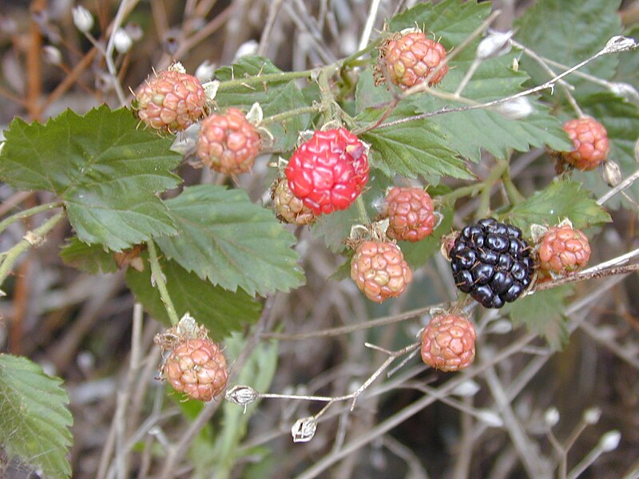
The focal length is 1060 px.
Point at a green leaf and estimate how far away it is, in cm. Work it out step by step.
Pixel: (491, 120)
Edges: (418, 96), (571, 144)
Size in the image = sqrt((571 - 418)^2 + (144 - 96)^2) = 160 px
Physical size ≈ 3.3 cm
Depth = focal length * physical size / size in the image = 1060 * 3.3 / 160 = 21.9 cm
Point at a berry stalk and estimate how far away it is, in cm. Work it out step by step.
Pixel: (161, 283)
Edges: (147, 241), (175, 325)
Size in the image = sqrt((175 - 147)^2 + (325 - 241)^2) = 89 px
Physical size ≈ 1.7 cm
Depth = focal length * physical size / size in the image = 1060 * 1.7 / 89 = 20.2 cm
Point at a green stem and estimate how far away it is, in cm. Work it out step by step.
Pixel: (264, 79)
Edges: (218, 86), (316, 70)
Size in the image = sqrt((316 - 218)^2 + (86 - 70)^2) = 99 px
Physical size ≈ 1.9 cm
Depth = focal length * physical size / size in the image = 1060 * 1.9 / 99 = 20.3 cm
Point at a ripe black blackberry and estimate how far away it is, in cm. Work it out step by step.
Pixel: (492, 263)
Edges: (470, 224), (513, 300)
Size in the image = sqrt((513 - 470)^2 + (300 - 224)^2) = 87 px
Physical size ≈ 1.6 cm
Depth = focal length * physical size / size in the image = 1060 * 1.6 / 87 = 19.5 cm
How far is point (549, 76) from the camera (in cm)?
24.0
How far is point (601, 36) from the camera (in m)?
0.241
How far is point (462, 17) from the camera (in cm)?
21.6
